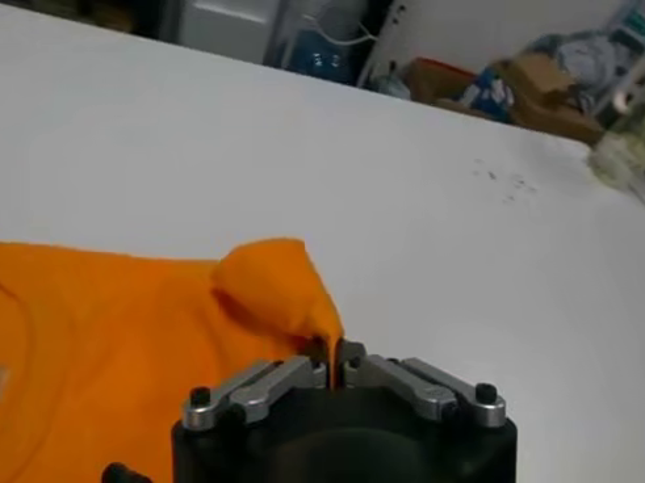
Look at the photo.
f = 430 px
1. Who is nearer to the camera, the point at x=368, y=261 or the orange T-shirt at x=108, y=341?
the orange T-shirt at x=108, y=341
2. Which is closest to the camera between the point at x=573, y=227 and the point at x=171, y=169?
the point at x=171, y=169
3. How much further from the camera does the point at x=544, y=433 appear to be than the point at x=93, y=383 (cm)?
roughly 10.0 centimeters
